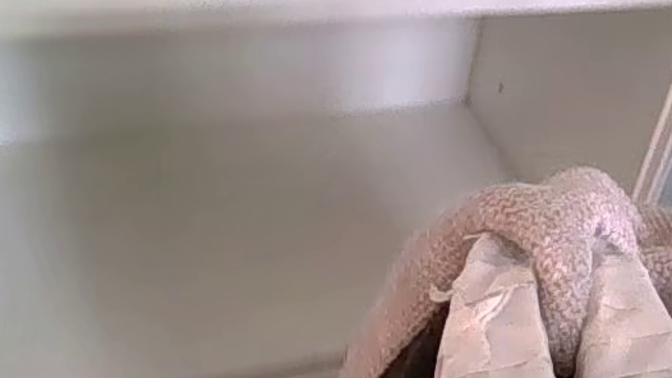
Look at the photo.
- How far does the camera sit from point (x=197, y=193)? Answer in centimeters. Round it. Answer in JSON.
- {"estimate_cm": 117}
- how far between point (x=468, y=123) and point (x=518, y=95)
Answer in centimeters. Round it. Answer in JSON.
- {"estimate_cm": 18}
- Please compute the straight-line distance between point (x=473, y=110) and point (x=197, y=193). Answer in centimeters. Round it. Answer in JSON.
- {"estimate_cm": 45}
- Who's farther from the camera here, point (x=473, y=110) or point (x=199, y=344)? Answer in JSON.
- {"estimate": "point (x=473, y=110)"}
- Which is more close to camera, point (x=468, y=123) or point (x=259, y=238)? Answer in JSON.
- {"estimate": "point (x=259, y=238)"}
- Need depth of point (x=518, y=95) from the camera. Answer in centimeters. Round it. Answer in JSON.
- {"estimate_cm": 115}
